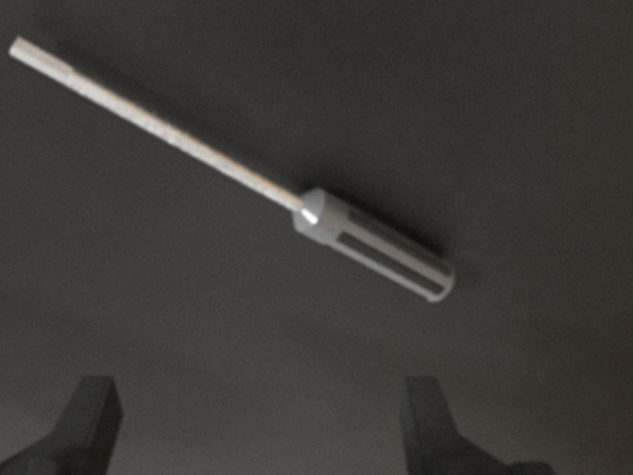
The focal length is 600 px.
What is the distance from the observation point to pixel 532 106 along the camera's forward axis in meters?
0.123

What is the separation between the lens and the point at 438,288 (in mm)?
154

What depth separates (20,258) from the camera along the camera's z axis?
0.165 m

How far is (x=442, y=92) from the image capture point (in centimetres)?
12.0

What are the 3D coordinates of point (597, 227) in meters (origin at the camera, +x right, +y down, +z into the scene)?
(0.070, -0.002, 0.153)

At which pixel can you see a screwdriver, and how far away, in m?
(309, 208), 0.135 m

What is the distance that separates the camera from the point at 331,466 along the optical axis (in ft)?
0.987

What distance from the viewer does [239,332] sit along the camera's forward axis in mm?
196

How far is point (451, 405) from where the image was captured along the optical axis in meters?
0.240

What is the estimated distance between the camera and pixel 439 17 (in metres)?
0.108

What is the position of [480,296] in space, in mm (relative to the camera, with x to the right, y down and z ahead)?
(48, 17, 178)
